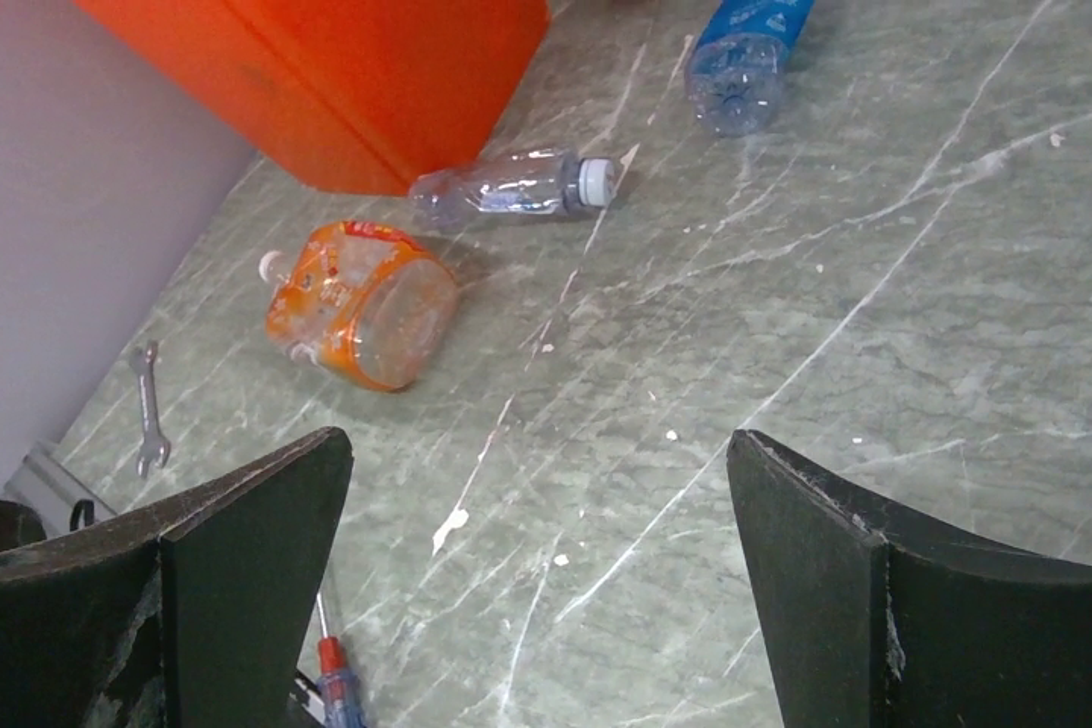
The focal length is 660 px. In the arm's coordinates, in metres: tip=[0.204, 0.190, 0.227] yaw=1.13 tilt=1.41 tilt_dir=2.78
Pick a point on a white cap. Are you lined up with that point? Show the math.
White cap: at (598, 181)
Going straight down, the gripper lands at: (754, 603)
Gap right in the image ≈ -0.061 m
Gap up in the image ≈ 0.274 m
Image right, in the arm's axes = (cos(yaw), sin(yaw)) = (cos(1.13), sin(1.13)) = (0.427, 0.904)
Image up, in the arm's axes = (-sin(yaw), cos(yaw)) = (-0.904, 0.427)
Move = gap right · image right + gap up · image up = -0.061 · (0.427, 0.904) + 0.274 · (-0.904, 0.427) = (-0.274, 0.062) m
Goal = tip + move = (0.204, 0.190) + (-0.274, 0.062) = (-0.070, 0.252) m
Distance to move = √((-0.274)² + 0.062²) = 0.281 m
Lined up (within 0.02 m)? 0.281 ≥ 0.02, so no
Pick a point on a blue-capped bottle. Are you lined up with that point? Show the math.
Blue-capped bottle: at (742, 52)
Going straight down, the gripper lands at: (754, 603)
Gap right in the image ≈ 0.049 m
Gap up in the image ≈ 0.338 m
Image right, in the arm's axes = (cos(yaw), sin(yaw)) = (cos(1.13), sin(1.13)) = (0.427, 0.904)
Image up, in the arm's axes = (-sin(yaw), cos(yaw)) = (-0.904, 0.427)
Move = gap right · image right + gap up · image up = 0.049 · (0.427, 0.904) + 0.338 · (-0.904, 0.427) = (-0.285, 0.189) m
Goal = tip + move = (0.204, 0.190) + (-0.285, 0.189) = (-0.081, 0.379) m
Distance to move = √((-0.285)² + 0.189²) = 0.342 m
Lined up (within 0.02 m)? 0.342 ≥ 0.02, so no
